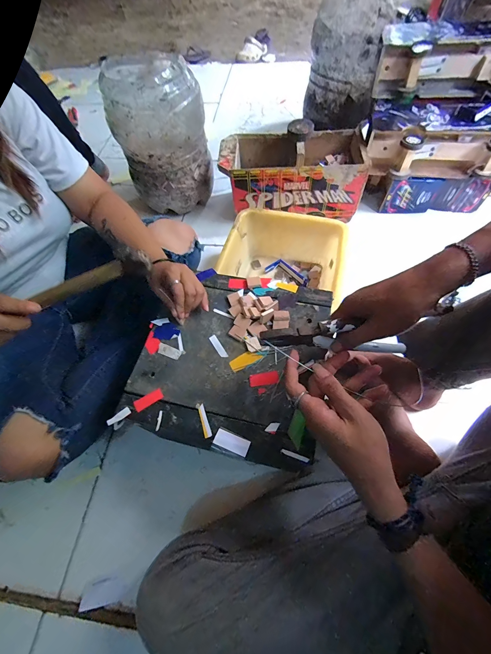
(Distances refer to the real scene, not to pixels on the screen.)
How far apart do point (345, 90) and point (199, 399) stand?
99.5 centimetres

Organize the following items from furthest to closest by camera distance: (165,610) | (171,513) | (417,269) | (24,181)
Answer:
(171,513)
(24,181)
(165,610)
(417,269)

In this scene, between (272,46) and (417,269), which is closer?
(417,269)

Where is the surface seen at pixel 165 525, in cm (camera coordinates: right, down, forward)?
(-14.2, 34.9, 49.3)

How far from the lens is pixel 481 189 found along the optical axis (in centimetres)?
74.3

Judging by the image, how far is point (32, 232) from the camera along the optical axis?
1.486 feet

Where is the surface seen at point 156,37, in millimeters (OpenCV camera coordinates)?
(-579, -1884, 1820)

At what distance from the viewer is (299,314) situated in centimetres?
45.7

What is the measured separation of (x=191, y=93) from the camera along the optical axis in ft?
2.114

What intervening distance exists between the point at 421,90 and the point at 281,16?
169.2 cm

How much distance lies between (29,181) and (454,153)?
90.5 cm

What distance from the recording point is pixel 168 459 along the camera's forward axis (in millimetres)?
540

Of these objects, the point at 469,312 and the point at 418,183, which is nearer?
the point at 469,312

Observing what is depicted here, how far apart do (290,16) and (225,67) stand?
0.906 metres

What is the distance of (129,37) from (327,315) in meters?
2.568

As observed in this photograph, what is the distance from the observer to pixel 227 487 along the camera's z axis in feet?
1.666

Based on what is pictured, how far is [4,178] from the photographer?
41.4cm

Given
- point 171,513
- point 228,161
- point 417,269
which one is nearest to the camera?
point 417,269

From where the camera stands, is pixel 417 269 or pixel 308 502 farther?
pixel 308 502

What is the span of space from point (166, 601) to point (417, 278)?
1.517 ft

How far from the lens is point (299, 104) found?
1124 millimetres

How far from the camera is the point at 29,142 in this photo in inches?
17.28

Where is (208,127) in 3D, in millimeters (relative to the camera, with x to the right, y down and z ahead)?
(-138, -743, 1042)
